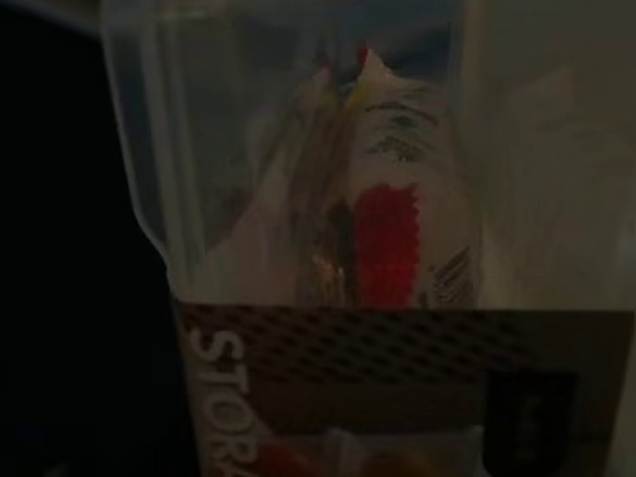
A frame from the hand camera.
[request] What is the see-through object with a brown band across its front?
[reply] It is a clear plastic storage container with a printed label on it.
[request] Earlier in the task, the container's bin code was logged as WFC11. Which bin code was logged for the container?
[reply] WFC11
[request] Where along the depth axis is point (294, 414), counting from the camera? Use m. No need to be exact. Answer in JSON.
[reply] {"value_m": 0.07}
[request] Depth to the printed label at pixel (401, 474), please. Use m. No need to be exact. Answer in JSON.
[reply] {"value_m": 0.07}
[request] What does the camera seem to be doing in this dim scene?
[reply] It seems to be looking closely at a clear container with packaged items inside, though the exact task isn't clear.
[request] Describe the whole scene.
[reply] The photo is very dark and shows a close view of a clear plastic container with a brown printed band bearing pale letters. Inside are what look like packets, including a whitish one with a bright red patch and dark markings. The area to the left is almost completely black.
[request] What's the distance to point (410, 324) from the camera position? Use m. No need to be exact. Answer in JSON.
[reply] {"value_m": 0.07}
